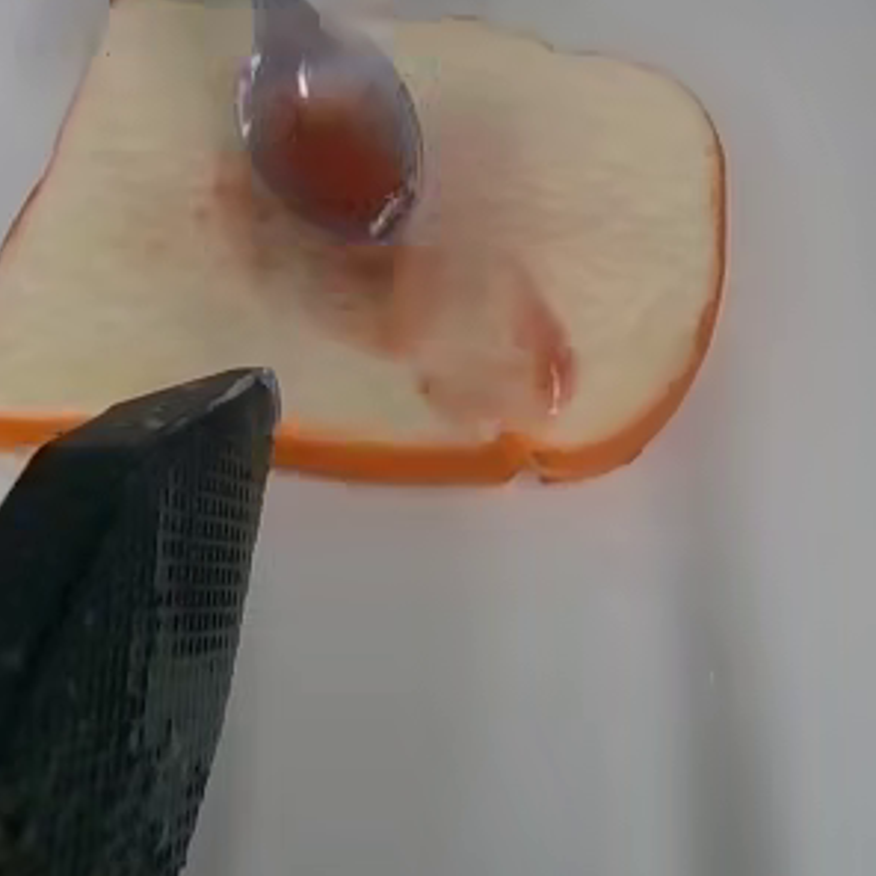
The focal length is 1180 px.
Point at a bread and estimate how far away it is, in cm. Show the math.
Position in the image: (560, 279)
Endpoints: (21, 211), (721, 286)
Span in pixels = √((721 − 21)² + (286 − 211)²) = 704 px
Actual span ≈ 13.4 cm
Depth = focal length × actual span / span in pixels = 1180 × 13.4 / 704 = 22.5 cm
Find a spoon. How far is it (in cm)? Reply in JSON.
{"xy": [324, 108], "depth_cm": 19.4}
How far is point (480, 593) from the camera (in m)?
0.20
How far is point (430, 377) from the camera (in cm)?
20.5
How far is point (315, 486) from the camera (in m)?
0.20
